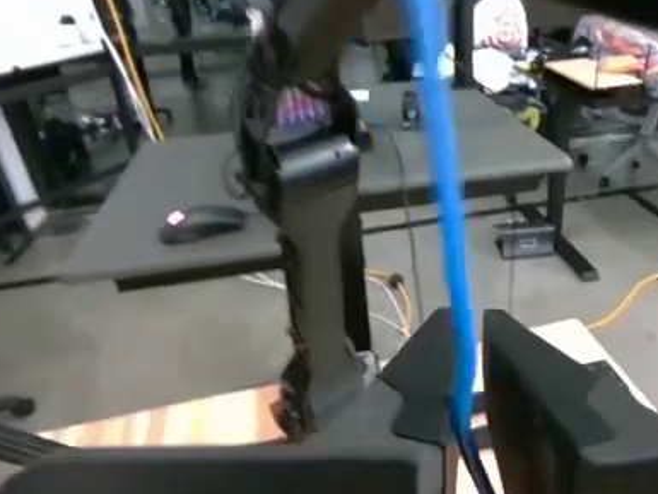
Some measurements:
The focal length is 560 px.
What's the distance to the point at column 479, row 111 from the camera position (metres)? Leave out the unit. 1.093
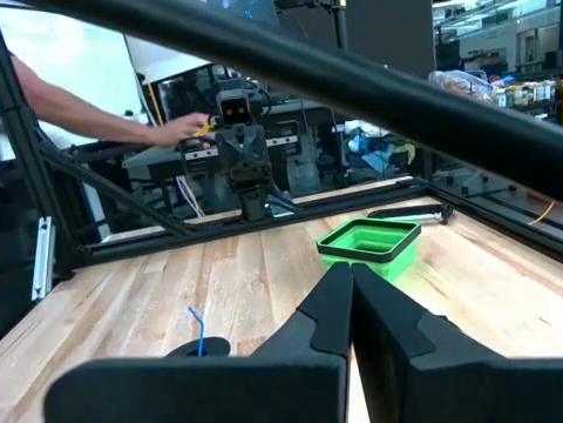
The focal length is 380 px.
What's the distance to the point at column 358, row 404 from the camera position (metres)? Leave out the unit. 0.307
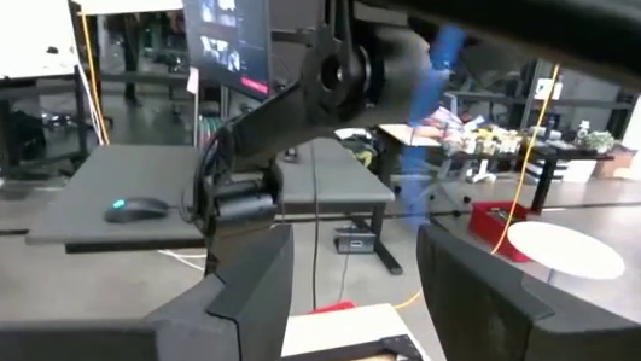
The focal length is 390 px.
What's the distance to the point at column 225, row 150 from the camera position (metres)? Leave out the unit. 0.366
